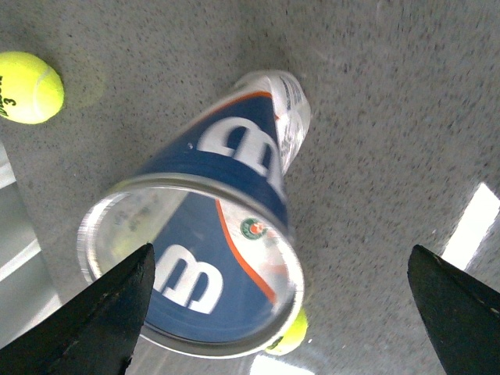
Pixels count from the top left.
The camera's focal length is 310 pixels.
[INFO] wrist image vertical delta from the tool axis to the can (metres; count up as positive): 0.03
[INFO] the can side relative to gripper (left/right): left
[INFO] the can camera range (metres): 0.09
